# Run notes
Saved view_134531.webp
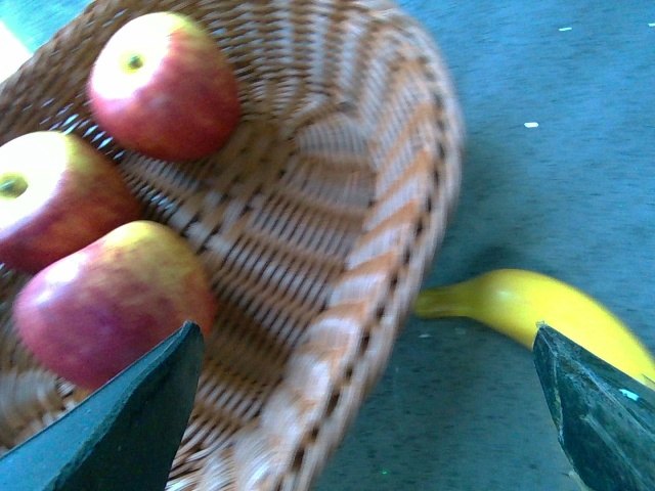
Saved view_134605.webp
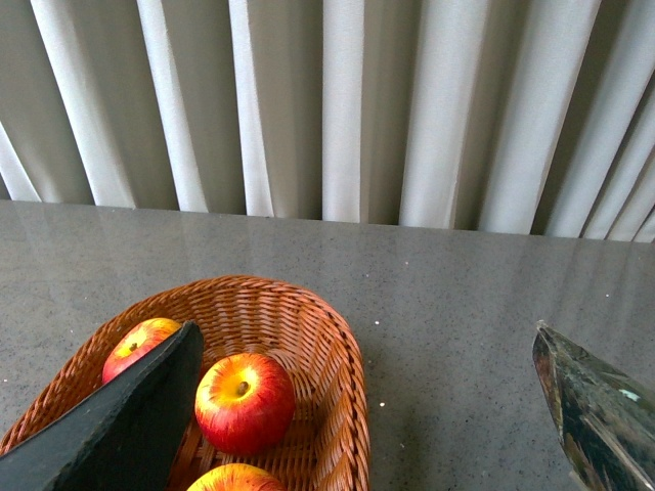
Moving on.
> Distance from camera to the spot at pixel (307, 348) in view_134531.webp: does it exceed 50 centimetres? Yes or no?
No
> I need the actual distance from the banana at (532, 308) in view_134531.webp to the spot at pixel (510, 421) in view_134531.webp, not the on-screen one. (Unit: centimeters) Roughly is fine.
About 6 centimetres
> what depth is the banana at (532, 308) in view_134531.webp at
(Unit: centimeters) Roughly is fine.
About 20 centimetres
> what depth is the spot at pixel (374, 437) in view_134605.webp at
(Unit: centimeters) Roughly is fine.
About 34 centimetres
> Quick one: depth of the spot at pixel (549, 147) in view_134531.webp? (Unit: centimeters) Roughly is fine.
About 26 centimetres
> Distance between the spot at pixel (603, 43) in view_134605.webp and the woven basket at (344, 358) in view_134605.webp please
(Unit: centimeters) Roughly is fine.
About 53 centimetres
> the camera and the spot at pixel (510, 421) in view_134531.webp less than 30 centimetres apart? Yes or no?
Yes
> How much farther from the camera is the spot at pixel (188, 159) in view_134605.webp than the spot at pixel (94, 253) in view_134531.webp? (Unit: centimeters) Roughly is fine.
50 centimetres
